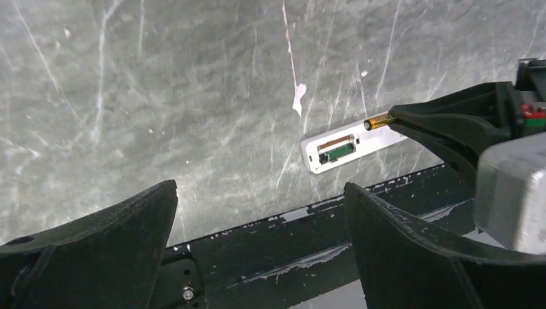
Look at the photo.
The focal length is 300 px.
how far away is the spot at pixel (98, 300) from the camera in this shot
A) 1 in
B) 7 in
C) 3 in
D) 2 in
C
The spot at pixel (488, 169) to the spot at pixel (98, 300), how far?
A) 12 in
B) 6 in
B
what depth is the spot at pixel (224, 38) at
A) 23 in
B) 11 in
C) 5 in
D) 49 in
B
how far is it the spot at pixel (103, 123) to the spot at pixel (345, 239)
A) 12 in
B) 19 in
A
